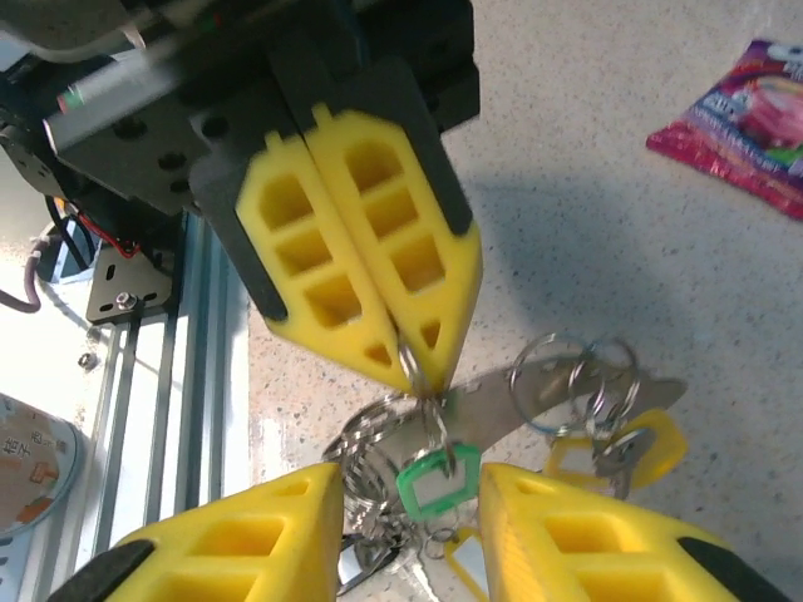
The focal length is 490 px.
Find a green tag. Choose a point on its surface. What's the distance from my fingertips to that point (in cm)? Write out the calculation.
Where the fingertips would meet: pixel (410, 488), depth: about 9.3 cm
Green tag: pixel (428, 492), depth: about 11.5 cm
Ahead = object depth - fingertip depth = 11.5 - 9.3 = 2.2 cm
Right of the fingertips: about 0.4 cm
Down from the fingertips: about 0.9 cm
Total distance = sqrt(ahead^2 + right^2 + down^2) = sqrt(2.2^2 + 0.4^2 + 0.9^2) = 2.4 cm
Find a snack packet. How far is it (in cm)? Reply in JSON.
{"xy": [740, 134], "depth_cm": 33.8}
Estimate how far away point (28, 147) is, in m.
0.296
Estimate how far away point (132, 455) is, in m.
0.309
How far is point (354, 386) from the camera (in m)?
0.308
